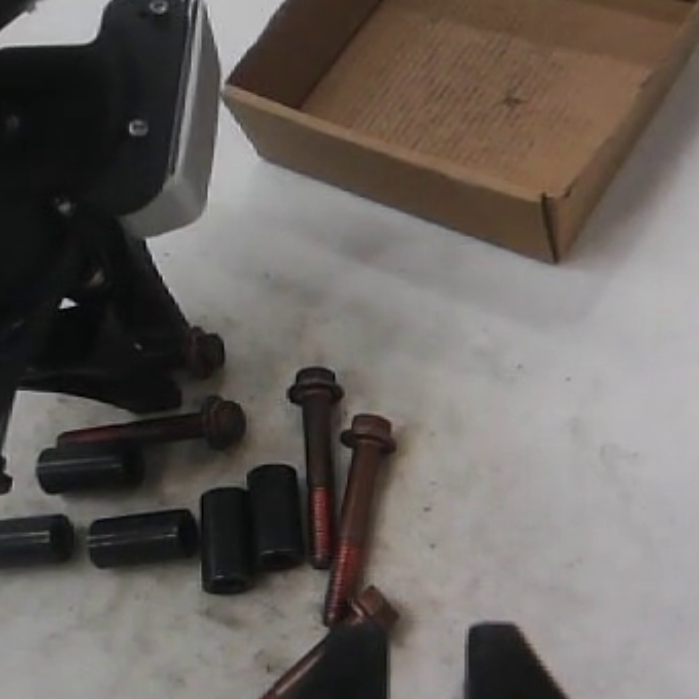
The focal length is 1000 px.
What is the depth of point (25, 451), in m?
0.39
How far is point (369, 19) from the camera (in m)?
0.47
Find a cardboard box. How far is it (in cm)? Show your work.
Position in the image: (477, 93)
Opposite edges: (233, 116), (652, 116)
Apparent size = 652 - 233 = 419 px
Physical size ~ 16.9 cm
Depth = focal length * physical size / apparent size = 1000 * 16.9 / 419 = 40.3 cm
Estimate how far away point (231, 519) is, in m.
0.34
